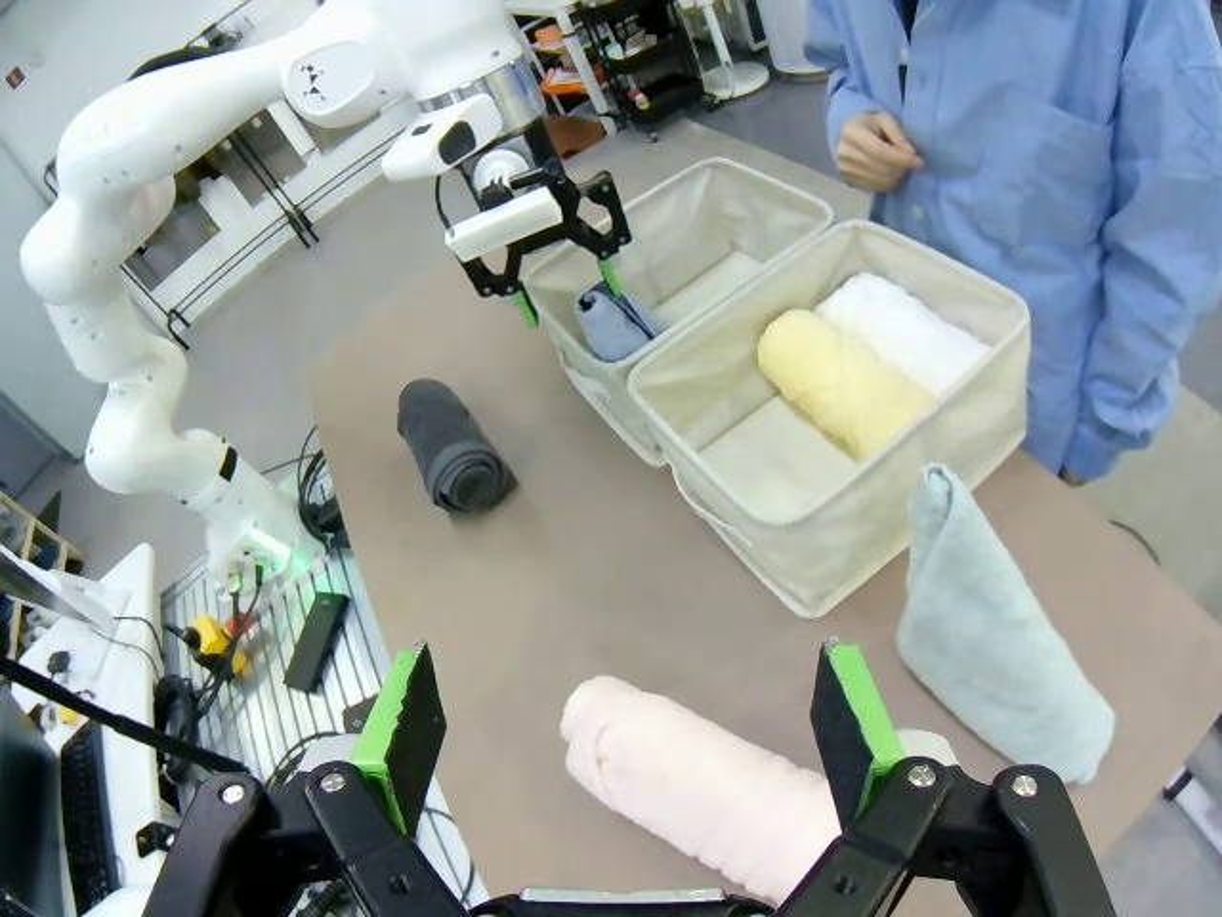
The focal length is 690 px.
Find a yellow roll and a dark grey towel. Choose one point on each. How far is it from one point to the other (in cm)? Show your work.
Yellow roll: at (860, 400), depth ≈ 55.2 cm
Dark grey towel: at (464, 472), depth ≈ 69.0 cm
Offset across the image ≈ 36.0 cm
Depth offset = 69.0 - 55.2 = 13.8 cm
Straight-line distance = √(offset across the image² + depth offset²) = √(36.0² + 13.8²) = 38.6 cm
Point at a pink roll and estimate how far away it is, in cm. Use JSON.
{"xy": [718, 797], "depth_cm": 41.7}
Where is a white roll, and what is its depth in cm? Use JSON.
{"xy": [875, 310], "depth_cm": 59.4}
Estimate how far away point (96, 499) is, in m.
3.103
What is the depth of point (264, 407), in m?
2.819
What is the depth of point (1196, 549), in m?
1.141
